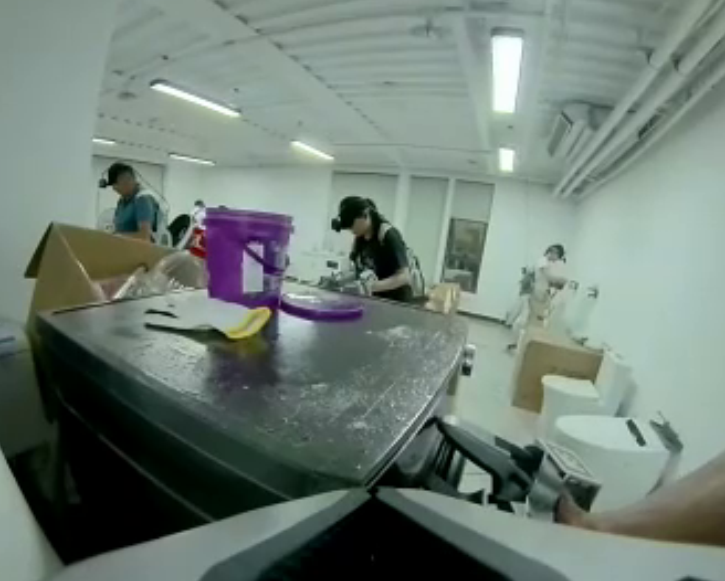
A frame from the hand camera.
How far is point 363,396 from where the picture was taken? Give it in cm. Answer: Roughly 30.3 cm
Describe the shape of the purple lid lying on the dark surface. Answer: The purple lid is round and flat.
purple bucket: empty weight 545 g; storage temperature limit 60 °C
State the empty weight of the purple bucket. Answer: 545 g
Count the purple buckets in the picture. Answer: There is one purple bucket.
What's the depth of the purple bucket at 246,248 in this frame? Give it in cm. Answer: Roughly 54.4 cm
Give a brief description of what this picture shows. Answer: A purple bucket, its lid and a white and yellow item sit on a dark, speckled surface in a white room where several people wearing caps are working, with cardboard boxes and white toilets nearby.
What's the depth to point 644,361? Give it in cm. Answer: Roughly 195.8 cm
